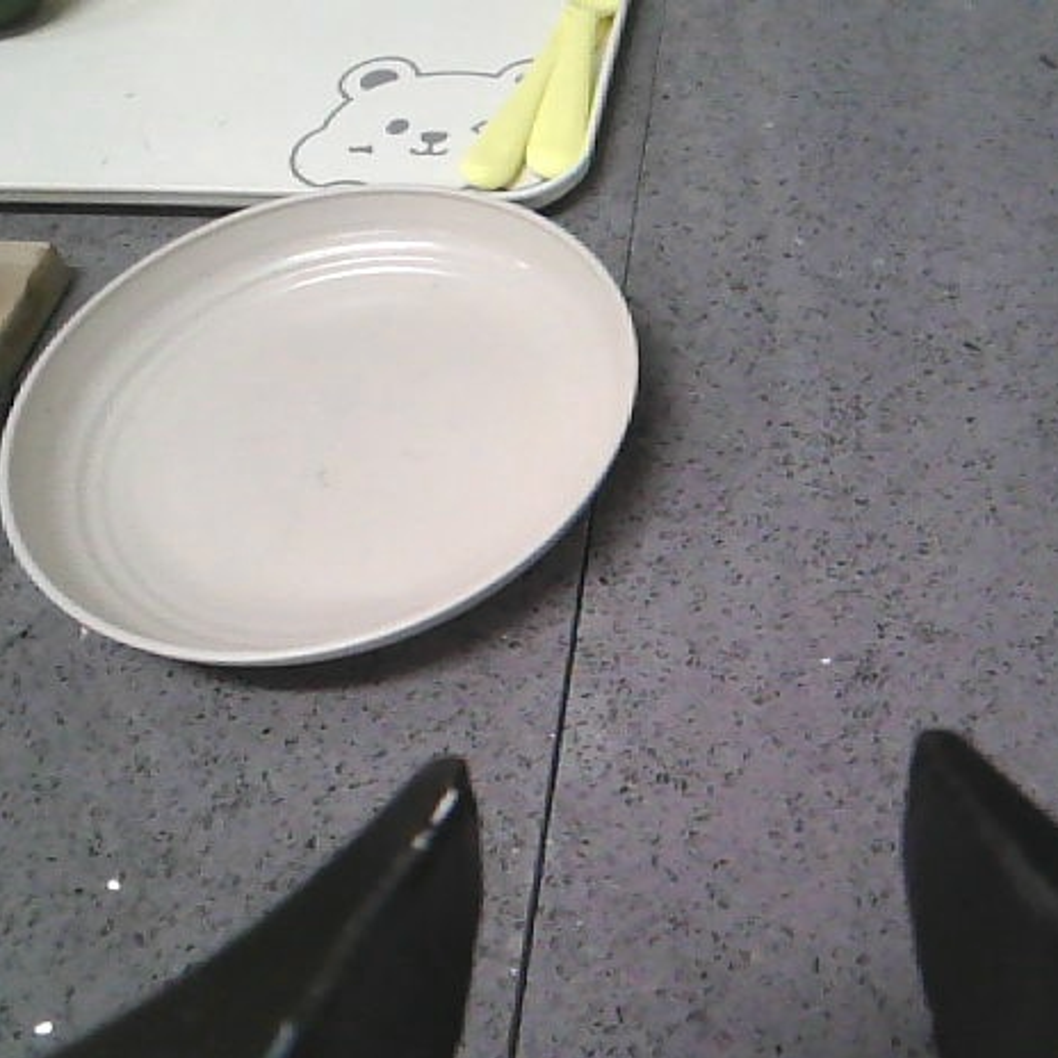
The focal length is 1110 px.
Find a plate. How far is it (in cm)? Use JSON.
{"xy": [311, 432], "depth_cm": 37.4}
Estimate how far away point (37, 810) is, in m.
0.299
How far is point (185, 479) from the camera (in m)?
0.366
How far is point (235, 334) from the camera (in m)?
0.406
